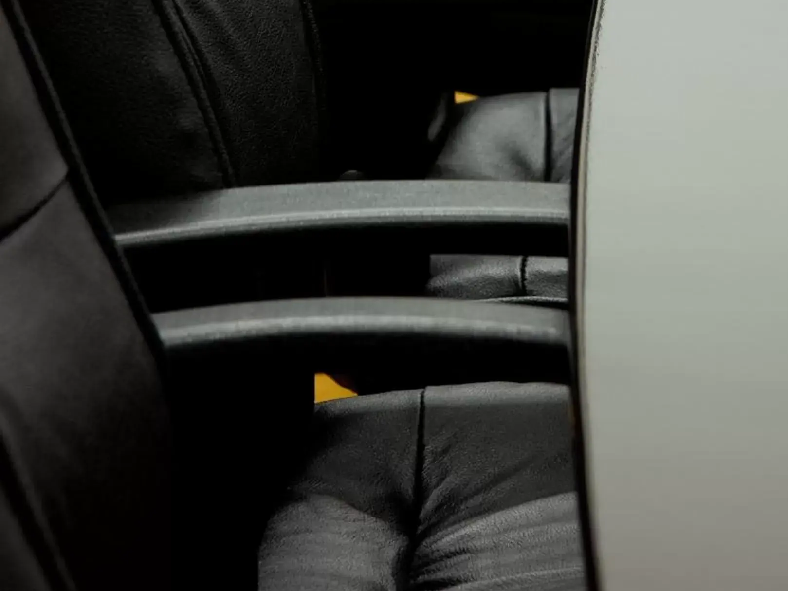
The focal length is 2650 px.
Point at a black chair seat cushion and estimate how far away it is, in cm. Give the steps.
Pixel: (427, 522)
Endpoints: (260, 577), (572, 472)
Span in pixels = √((572 − 260)² + (577 − 472)²) = 329 px
Real span ≈ 24.4 cm
Depth = focal length × real span ÷ span in pixels = 2650 × 24.4 ÷ 329 = 196.5 cm
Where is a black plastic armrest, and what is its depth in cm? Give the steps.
Pixel: (358, 215)
Endpoints: (113, 219), (568, 211)
Span in pixels = √((568 − 113)² + (219 − 211)²) = 455 px
Real span ≈ 31.4 cm
Depth = focal length × real span ÷ span in pixels = 2650 × 31.4 ÷ 455 = 182.9 cm
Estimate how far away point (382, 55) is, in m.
2.300
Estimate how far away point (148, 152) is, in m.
1.889
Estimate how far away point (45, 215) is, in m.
1.635
